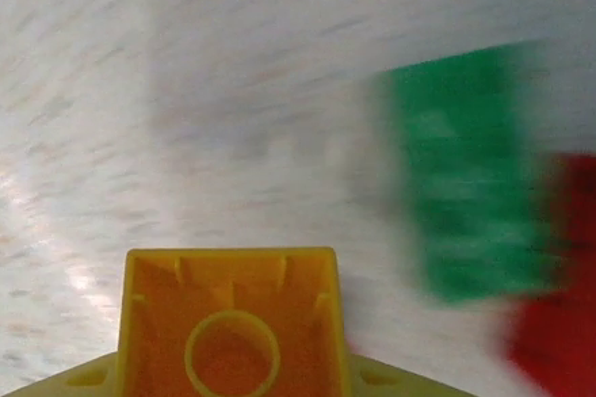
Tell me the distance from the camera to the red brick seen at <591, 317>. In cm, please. 12.4
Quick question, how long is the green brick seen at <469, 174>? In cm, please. 6.2
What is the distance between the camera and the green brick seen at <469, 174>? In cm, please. 13.1
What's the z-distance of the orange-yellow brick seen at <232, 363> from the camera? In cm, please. 8.0
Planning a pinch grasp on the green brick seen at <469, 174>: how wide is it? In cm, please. 3.4
